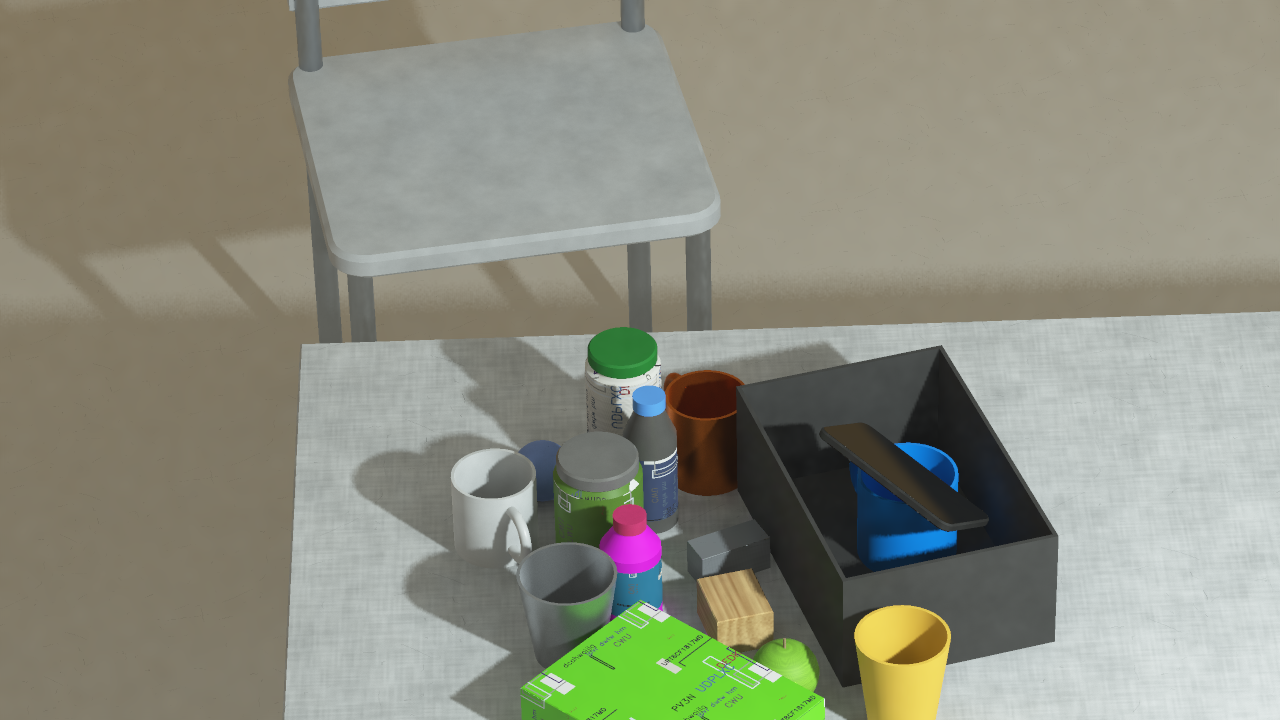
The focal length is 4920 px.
Which one is closer to the lens, the jar at (594, 485) or the point at (299, 118), in this image? jar at (594, 485)
In three-dimensional space, how far apart are the jar at (594, 485) and the mug at (704, 430)? Measure in meters. Leave out the unit. 0.16
How far does the camera sit from the block at (735, 610)? Measure in meters. Leave out the unit. 4.37
The point at (790, 493) vs the point at (71, 152), which is nearer the lens? point at (790, 493)
Depth to the mug at (704, 430), please. Measure in meters. Leave out the unit. 4.52
Determine whether the point at (683, 282) is positioned farther from the camera than the point at (839, 691). Yes
